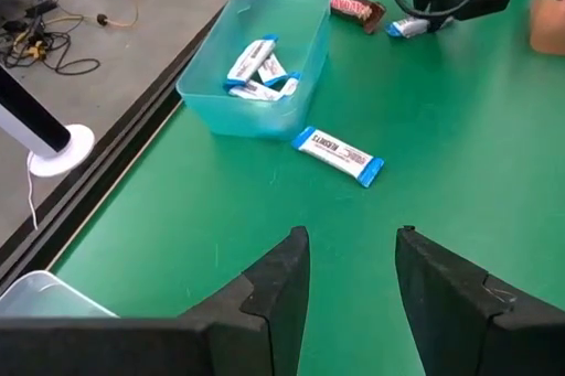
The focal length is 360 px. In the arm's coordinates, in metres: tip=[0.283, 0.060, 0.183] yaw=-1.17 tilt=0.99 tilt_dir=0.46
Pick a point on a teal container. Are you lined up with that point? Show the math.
Teal container: pixel (289, 15)
Spot straight below the gripper: (361, 359)
Error right in the image: about -0.063 m
Error up in the image: about 0.385 m
Image right, in the arm's axes = (cos(yaw), sin(yaw)) = (cos(-1.17), sin(-1.17)) = (0.390, -0.921)
Image up, in the arm's axes = (-sin(yaw), cos(yaw)) = (0.921, 0.390)
Move = error right * image right + error up * image up = -0.063 * (0.390, -0.921) + 0.385 * (0.921, 0.390) = (0.330, 0.208) m
Target = tip + move = (0.283, 0.060) + (0.330, 0.208) = (0.613, 0.268) m
Length of the move = sqrt(0.330^2 + 0.208^2) = 0.390 m
Lined up (within 0.02 m)? 0.390 >= 0.02, so no
